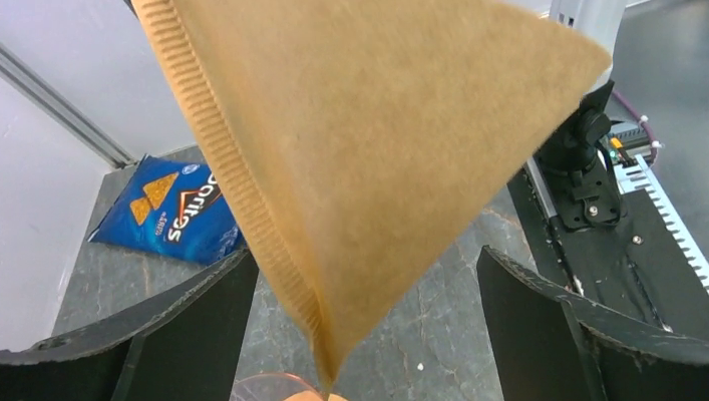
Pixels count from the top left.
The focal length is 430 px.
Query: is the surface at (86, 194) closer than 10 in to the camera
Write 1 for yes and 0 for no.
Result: 0
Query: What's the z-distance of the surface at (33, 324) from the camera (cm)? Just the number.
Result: 65.3
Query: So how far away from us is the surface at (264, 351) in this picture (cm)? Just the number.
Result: 53.6
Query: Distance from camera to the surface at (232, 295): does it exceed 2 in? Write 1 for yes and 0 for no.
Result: 1
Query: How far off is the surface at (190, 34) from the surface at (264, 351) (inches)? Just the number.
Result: 19.5
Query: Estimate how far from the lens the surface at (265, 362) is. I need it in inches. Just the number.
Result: 20.8
